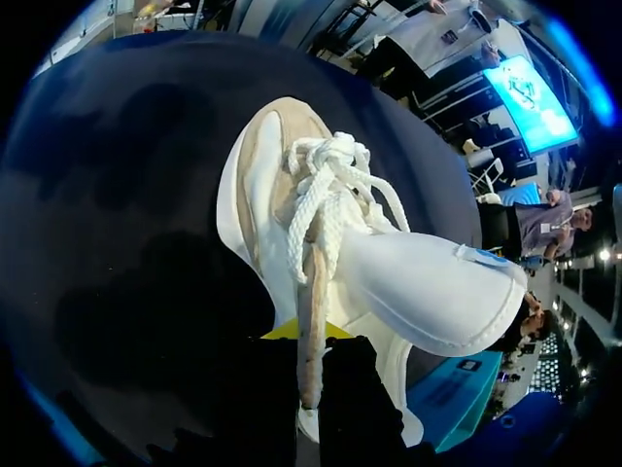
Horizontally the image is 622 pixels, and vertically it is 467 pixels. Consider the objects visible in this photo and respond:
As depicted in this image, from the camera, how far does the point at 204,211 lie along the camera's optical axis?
179mm

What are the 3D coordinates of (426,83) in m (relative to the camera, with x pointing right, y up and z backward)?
(1.541, 2.045, -1.798)

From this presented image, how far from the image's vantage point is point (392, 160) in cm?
33.0

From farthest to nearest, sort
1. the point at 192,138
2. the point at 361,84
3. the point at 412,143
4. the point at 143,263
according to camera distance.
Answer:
the point at 412,143, the point at 361,84, the point at 192,138, the point at 143,263

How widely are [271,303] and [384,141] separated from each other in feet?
1.075

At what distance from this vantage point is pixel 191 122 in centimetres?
18.0

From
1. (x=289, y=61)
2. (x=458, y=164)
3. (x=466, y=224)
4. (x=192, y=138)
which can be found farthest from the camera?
(x=458, y=164)

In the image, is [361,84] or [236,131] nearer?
[236,131]

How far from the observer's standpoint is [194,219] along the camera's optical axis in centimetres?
17.4

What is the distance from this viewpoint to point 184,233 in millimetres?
167

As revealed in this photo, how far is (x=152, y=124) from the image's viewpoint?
0.509 ft

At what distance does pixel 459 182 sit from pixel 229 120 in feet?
2.129

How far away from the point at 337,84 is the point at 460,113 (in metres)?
2.762

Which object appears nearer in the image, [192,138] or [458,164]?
[192,138]

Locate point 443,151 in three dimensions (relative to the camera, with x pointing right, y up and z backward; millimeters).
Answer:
(409, 265, -489)

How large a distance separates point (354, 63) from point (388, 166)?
7.771ft

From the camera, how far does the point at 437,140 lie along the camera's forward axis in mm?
484

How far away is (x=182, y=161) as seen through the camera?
17.2 centimetres

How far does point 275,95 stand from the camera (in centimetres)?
23.6

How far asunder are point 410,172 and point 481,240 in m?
0.502

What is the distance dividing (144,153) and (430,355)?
22.12 inches

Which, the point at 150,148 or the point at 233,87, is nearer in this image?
the point at 150,148

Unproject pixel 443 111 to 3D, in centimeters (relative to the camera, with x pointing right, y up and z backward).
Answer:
(174.2, 164.5, -186.2)
